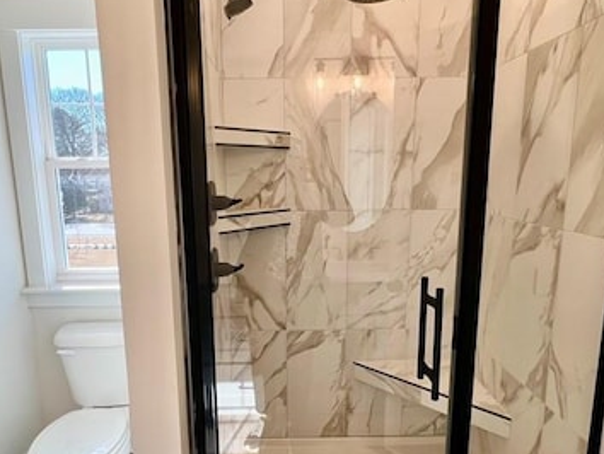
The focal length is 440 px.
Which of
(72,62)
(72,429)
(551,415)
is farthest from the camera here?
(72,62)

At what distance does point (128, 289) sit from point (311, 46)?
5.32 ft

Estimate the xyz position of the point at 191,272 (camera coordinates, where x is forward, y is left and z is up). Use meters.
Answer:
(1.21, 0.31, -0.13)

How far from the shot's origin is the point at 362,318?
7.75ft

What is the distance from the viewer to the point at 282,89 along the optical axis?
2197 millimetres

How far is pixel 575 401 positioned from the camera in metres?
1.42

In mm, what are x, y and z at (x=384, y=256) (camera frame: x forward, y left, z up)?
(2328, -431, -166)

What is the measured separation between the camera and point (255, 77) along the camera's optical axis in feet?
7.12

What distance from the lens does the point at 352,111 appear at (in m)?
2.25

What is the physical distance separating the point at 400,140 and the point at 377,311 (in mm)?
897

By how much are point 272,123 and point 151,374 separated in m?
1.47

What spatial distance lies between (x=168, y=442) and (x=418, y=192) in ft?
5.48

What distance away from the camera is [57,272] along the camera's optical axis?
2233mm

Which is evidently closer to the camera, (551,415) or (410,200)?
(551,415)

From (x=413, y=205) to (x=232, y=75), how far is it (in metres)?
1.10

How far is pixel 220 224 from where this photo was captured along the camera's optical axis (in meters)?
1.66

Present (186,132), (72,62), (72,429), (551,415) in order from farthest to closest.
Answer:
1. (72,62)
2. (72,429)
3. (551,415)
4. (186,132)

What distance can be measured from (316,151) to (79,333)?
4.83ft

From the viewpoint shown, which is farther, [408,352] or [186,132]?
[408,352]

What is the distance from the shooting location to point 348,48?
221 centimetres

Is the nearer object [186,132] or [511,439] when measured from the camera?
[186,132]

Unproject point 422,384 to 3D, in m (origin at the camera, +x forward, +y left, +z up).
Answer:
(2.04, -0.56, -0.75)

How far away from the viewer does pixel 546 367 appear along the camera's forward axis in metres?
1.59
